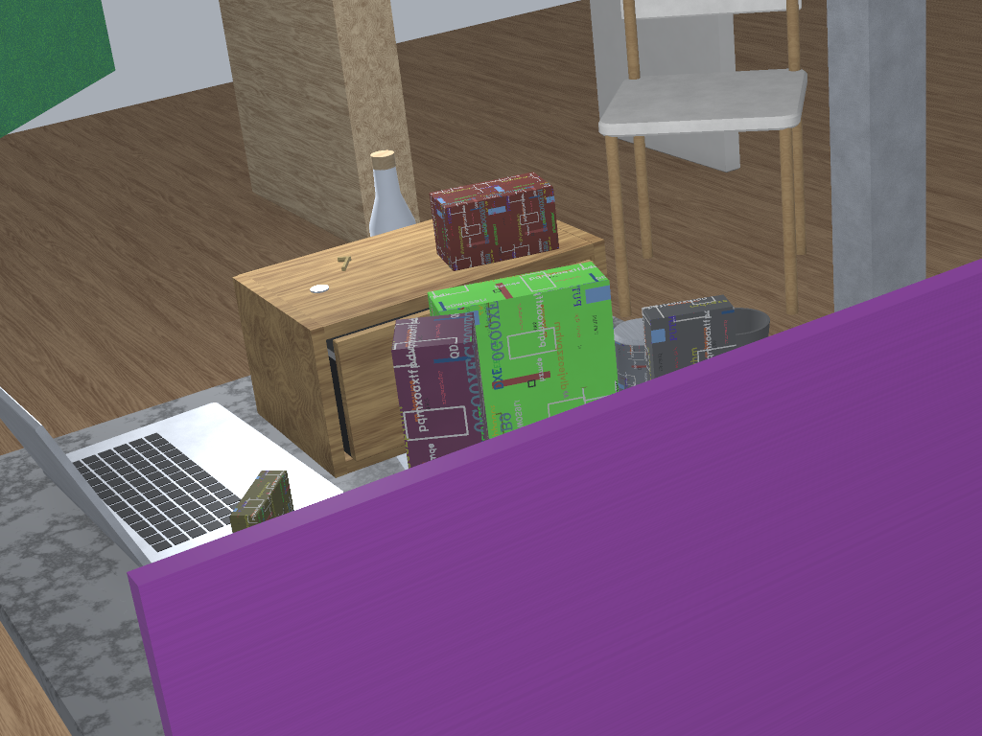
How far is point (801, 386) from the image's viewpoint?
3.740ft

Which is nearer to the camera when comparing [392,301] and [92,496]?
[92,496]

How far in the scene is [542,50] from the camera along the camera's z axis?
627.9 cm

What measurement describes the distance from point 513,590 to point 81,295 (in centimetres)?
338.1

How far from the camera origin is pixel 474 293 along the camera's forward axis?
1.554 meters

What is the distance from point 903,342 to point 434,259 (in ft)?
2.406

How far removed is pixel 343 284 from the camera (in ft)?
5.791

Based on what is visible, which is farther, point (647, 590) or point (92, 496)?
point (92, 496)

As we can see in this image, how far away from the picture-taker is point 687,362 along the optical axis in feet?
5.228

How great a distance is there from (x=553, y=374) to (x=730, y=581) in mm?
451

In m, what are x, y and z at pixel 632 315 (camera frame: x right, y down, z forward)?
(0.327, -0.121, 3.695)

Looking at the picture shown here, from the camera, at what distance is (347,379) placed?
1674mm

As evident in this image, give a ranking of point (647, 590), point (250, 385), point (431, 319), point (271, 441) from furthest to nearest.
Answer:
1. point (250, 385)
2. point (271, 441)
3. point (431, 319)
4. point (647, 590)

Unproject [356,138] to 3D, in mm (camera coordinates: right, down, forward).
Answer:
(-351, -598, 4158)

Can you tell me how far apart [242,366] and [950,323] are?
263.6 centimetres

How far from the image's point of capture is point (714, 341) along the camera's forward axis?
1589 mm

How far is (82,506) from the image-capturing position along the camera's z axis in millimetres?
1665

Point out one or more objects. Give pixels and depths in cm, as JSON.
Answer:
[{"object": "box", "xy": [494, 220], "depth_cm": 175.6}]
